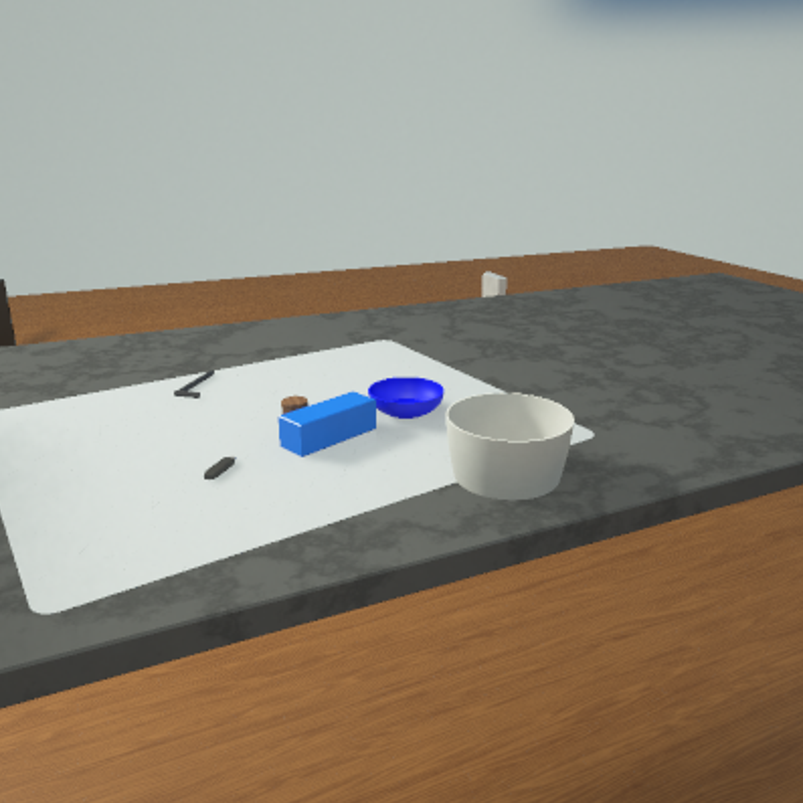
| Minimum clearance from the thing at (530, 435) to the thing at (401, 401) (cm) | 8.3 centimetres |
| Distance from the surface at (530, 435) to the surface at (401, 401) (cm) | 18.8 centimetres |
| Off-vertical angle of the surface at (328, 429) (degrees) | 1° |
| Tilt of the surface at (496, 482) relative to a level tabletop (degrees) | 80° |
